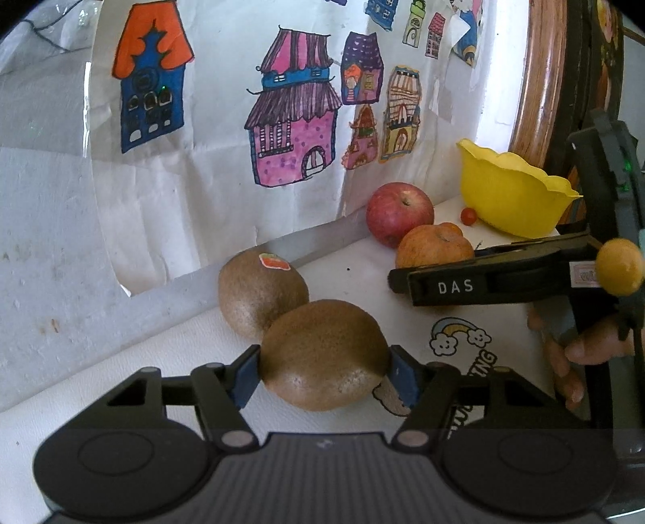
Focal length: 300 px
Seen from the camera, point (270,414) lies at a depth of 14 cm.
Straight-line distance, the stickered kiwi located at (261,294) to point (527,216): 35 cm.
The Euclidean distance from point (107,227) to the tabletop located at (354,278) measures 19 cm.
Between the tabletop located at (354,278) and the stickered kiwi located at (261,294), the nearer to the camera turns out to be the stickered kiwi.
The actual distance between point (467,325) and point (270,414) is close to 16 cm.
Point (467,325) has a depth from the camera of 21 cm.
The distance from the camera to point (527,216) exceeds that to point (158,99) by 21 cm.
